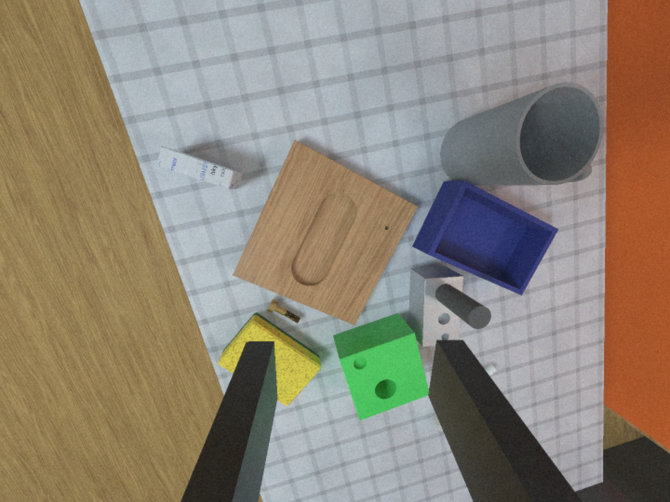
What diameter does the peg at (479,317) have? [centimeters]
2.2cm
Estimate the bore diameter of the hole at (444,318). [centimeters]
1.4cm
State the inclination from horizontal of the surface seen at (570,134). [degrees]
90 degrees
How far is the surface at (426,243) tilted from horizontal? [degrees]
90 degrees
